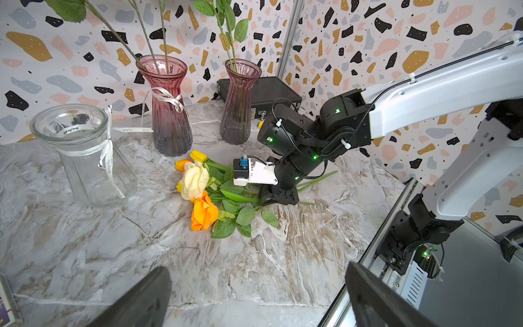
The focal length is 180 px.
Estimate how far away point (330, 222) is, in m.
0.492
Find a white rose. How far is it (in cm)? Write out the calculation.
Position in the image: (195, 179)
Edges: (189, 199), (199, 161)
Size in the image = sqrt((199 - 189)^2 + (199 - 161)^2) = 39 px
Real size ≈ 8.0 cm
Distance = focal length * real size / size in the image = 180 * 8.0 / 39 = 36.9 cm
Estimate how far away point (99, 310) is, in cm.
28.9
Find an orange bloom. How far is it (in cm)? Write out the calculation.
Position in the image: (204, 217)
Edges: (193, 209), (217, 214)
Size in the image = sqrt((217 - 193)^2 + (214 - 209)^2) = 25 px
Real size ≈ 5.0 cm
Distance = focal length * real size / size in the image = 180 * 5.0 / 25 = 36.0 cm
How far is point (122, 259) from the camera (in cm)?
33.8
